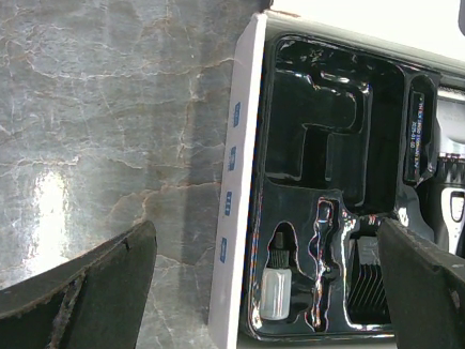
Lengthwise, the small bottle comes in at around 5.5 cm.
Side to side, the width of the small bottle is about 1.8 cm.
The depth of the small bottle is 25.9 cm.
